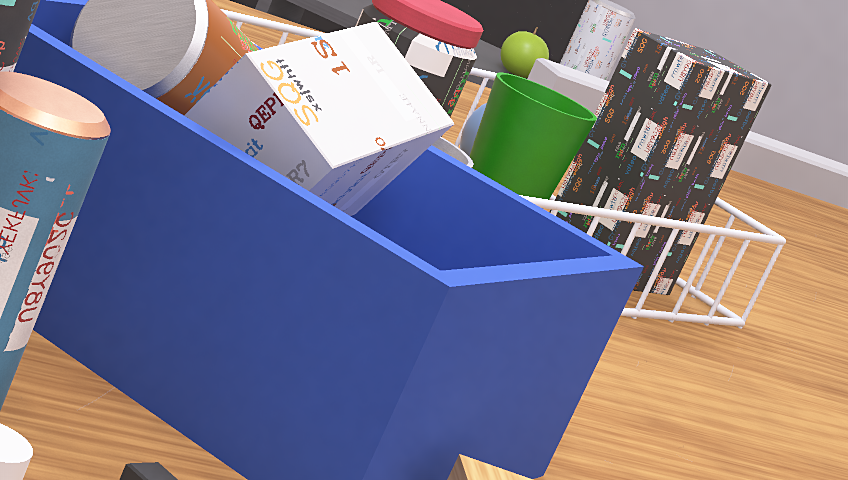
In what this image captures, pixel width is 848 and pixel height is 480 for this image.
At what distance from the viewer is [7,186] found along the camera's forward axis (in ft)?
2.38

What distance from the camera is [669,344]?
4.357 ft

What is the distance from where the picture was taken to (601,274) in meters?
0.92

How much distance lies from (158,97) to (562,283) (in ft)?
0.69

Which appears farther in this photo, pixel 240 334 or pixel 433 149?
pixel 433 149

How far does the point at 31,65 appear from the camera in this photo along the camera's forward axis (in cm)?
88.5

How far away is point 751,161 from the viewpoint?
226.1 centimetres

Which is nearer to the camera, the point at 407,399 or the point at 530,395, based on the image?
the point at 407,399

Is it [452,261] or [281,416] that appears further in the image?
[452,261]

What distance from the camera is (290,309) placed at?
2.694ft

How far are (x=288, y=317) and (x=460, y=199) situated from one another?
7.65 inches

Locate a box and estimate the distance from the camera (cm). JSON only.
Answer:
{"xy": [327, 113], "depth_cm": 87.4}

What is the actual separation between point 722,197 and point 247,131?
112.7 centimetres

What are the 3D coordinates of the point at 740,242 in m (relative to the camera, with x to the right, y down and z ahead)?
(0.284, 0.002, 1.758)

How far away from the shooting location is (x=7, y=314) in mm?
746

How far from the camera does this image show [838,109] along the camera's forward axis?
4141 millimetres

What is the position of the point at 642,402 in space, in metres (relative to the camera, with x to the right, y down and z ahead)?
(0.131, 0.098, 1.177)
